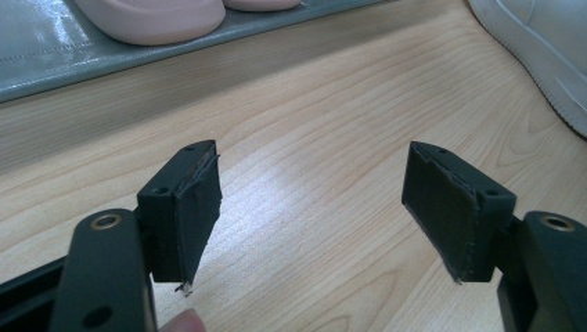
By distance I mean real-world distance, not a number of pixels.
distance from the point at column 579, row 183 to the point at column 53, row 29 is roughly 41.6 cm
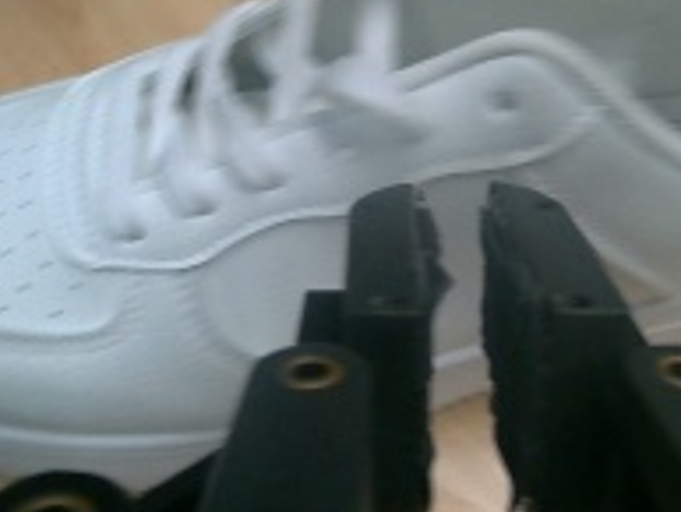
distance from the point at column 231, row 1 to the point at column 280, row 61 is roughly 15.0 cm
